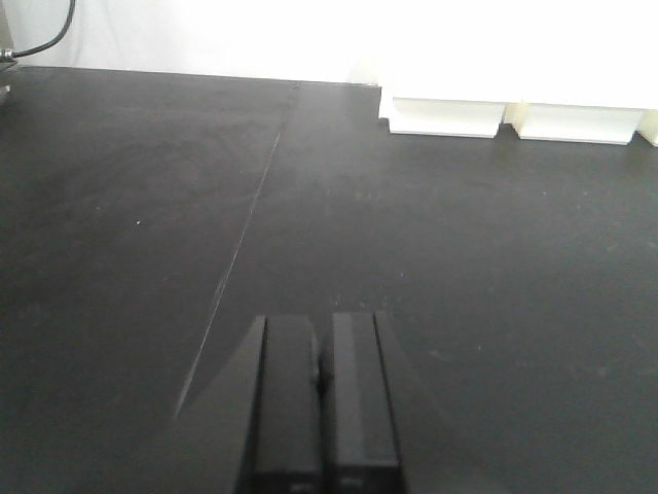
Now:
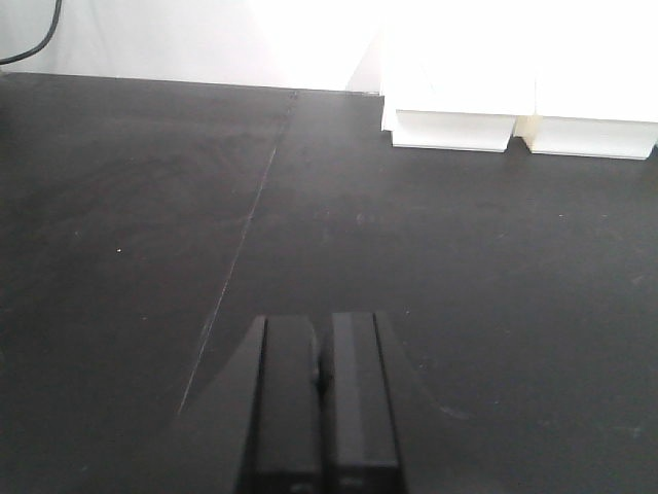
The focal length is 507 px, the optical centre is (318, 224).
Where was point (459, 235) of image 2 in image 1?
[449, 210]
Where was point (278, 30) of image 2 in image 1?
[281, 24]
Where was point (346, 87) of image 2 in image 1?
[346, 80]
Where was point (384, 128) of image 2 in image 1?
[381, 116]
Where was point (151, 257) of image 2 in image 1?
[167, 228]
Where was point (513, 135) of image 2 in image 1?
[503, 122]
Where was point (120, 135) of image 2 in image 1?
[133, 122]
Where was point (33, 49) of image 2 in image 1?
[48, 43]
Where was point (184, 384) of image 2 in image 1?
[201, 332]
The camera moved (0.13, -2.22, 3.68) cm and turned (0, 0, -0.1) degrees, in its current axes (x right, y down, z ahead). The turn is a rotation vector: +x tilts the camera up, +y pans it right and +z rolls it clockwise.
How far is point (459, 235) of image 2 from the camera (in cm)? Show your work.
Match in image 1: (449, 210)
Lens distortion: small
Without the rotation = (449, 210) rotated by (0, 0, 0.1) degrees = (449, 210)
Disparity in y = 210 - 235 = -25 px
Pixels from centre = 210 - 224 = -14 px
Depth = (focal length * move down - pixels from centre * move ahead) / disparity = (507 * (-2.22) - (-14) * 3.68) / (-25) = (-1125.54 - (-51.52)) / (-25) = -1074.02 / (-25) = 43.0 cm
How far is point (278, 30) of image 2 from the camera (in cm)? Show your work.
Match in image 1: (281, 24)
Lens distortion: small
Without the rotation = (281, 24) rotated by (0, 0, 0.1) degrees = (281, 24)
Disparity in y = 24 - 30 = -6 px, too small to triangulate
Depth: about 74.0 cm
